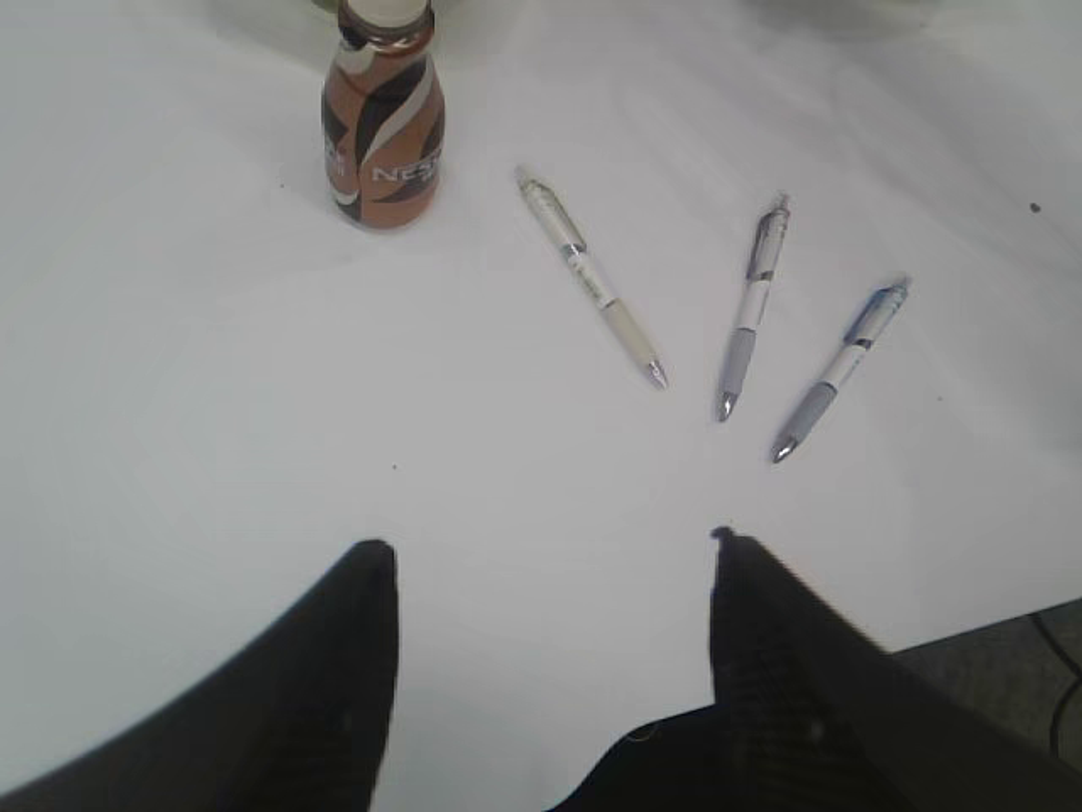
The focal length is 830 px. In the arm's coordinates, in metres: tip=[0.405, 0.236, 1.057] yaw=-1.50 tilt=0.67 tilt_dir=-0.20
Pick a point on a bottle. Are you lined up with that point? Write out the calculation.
Bottle: at (381, 92)
Where the gripper would land if it went straight down: (418, 608)
Gap right in the image: about -0.034 m
Gap up in the image: about 0.205 m
Image right, in the arm's axes = (cos(yaw), sin(yaw)) = (cos(-1.50), sin(-1.50)) = (0.071, -0.997)
Image up, in the arm's axes = (-sin(yaw), cos(yaw)) = (0.997, 0.071)
Move = gap right * image right + gap up * image up = -0.034 * (0.071, -0.997) + 0.205 * (0.997, 0.071) = (0.202, 0.048) m
Target = tip + move = (0.405, 0.236) + (0.202, 0.048) = (0.607, 0.284) m
Distance to move = sqrt(0.202^2 + 0.048^2) = 0.208 m
Lined up (within 0.02 m)? 0.208 >= 0.02, so no
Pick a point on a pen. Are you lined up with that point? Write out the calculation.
Pen: at (543, 202)
Where the gripper would land if it went straight down: (418, 608)
Gap right in the image: about 0.057 m
Gap up in the image: about 0.220 m
Image right, in the arm's axes = (cos(yaw), sin(yaw)) = (cos(-1.50), sin(-1.50)) = (0.071, -0.997)
Image up, in the arm's axes = (-sin(yaw), cos(yaw)) = (0.997, 0.071)
Move = gap right * image right + gap up * image up = 0.057 * (0.071, -0.997) + 0.220 * (0.997, 0.071) = (0.223, -0.041) m
Target = tip + move = (0.405, 0.236) + (0.223, -0.041) = (0.628, 0.195) m
Distance to move = sqrt(0.223^2 + (-0.041)^2) = 0.227 m
Lined up (within 0.02 m)? 0.227 >= 0.02, so no
